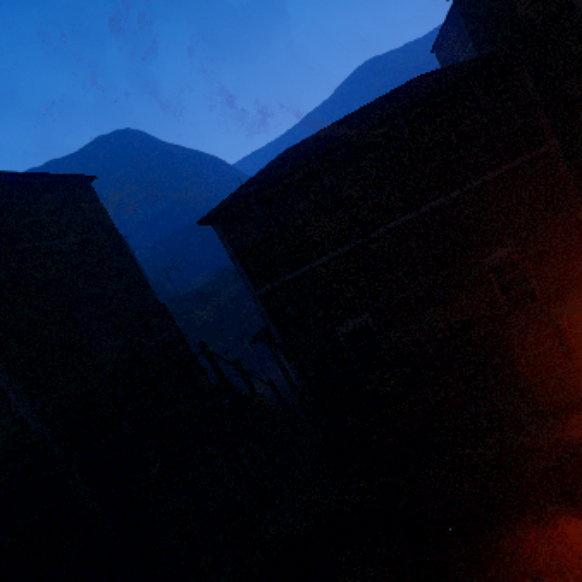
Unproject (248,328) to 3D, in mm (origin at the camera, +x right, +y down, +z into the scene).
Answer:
(-2593, 2782, 39092)

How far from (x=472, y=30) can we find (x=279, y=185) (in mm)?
10606

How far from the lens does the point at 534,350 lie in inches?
424

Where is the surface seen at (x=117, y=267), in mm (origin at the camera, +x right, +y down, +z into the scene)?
(-5740, -631, 20586)

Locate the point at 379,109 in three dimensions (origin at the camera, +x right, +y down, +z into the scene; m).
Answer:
(2.25, -4.27, 13.65)

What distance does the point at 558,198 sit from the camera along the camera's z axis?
1209cm

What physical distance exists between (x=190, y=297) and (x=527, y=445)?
37.8 metres

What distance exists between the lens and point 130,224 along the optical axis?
84.1 meters

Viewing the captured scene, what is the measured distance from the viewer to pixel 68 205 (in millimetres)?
19895

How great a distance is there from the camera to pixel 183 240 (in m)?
73.3

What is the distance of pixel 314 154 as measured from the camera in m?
13.5

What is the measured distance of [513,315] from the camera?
12721 mm

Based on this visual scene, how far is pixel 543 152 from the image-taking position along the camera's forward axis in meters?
12.1

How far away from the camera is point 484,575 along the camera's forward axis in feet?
23.9
